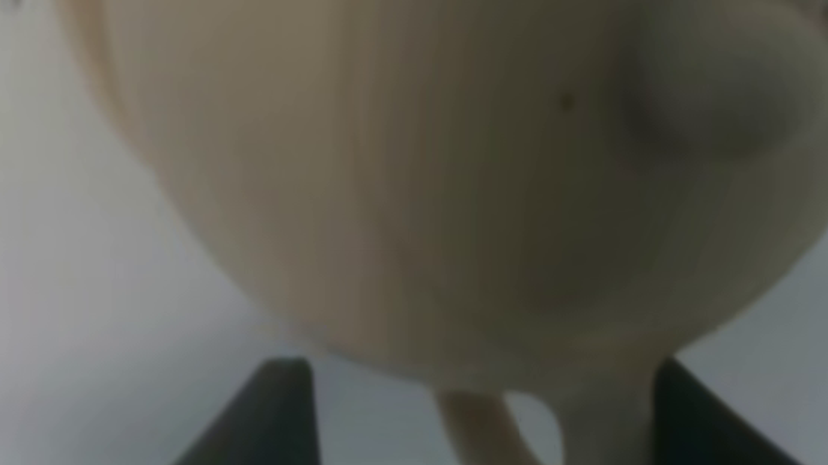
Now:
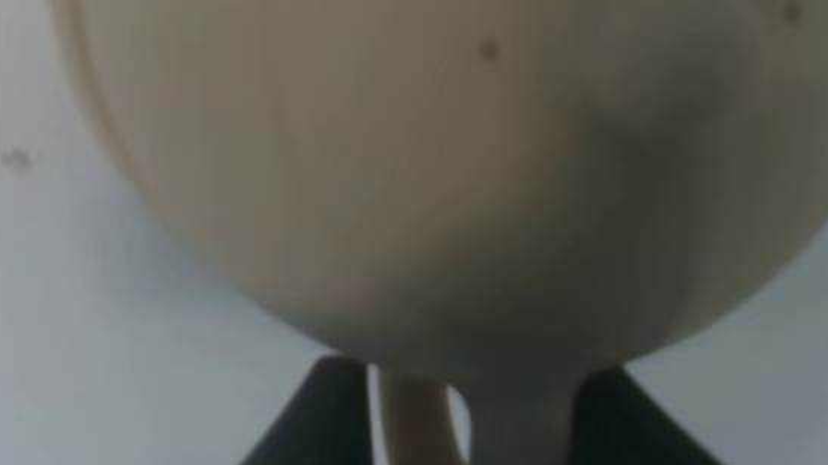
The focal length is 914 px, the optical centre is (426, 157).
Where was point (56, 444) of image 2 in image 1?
out of view
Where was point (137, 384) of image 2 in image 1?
[46, 292]
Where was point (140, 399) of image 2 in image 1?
[42, 311]
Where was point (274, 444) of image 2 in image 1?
on the gripper
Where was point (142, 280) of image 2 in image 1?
[101, 172]
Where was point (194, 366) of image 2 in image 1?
[117, 291]
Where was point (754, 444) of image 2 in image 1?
out of view
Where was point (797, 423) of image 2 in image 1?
out of view
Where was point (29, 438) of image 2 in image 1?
out of view
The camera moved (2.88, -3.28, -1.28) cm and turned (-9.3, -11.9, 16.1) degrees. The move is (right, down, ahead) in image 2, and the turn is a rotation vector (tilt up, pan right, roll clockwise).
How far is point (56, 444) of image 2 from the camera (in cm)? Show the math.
Same point in image 1: out of view, so can't triangulate
Depth ≈ 16.6 cm
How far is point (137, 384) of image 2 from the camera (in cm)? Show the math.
Same point in image 1: (46, 292)
Lens distortion: small
Without the rotation = (46, 292) rotated by (9.3, 11.9, -16.1) degrees = (284, 208)
Disparity in y = 208 - 384 = -176 px
Pixels from centre = 208 - 157 = 51 px
Depth = (focal length × move down - pixels from centre × move ahead) / disparity = (914 × (-3.28) - 51 × (-1.28)) / (-176) = (-2997.92 - (-65.28)) / (-176) = -2932.64 / (-176) = 16.7 cm
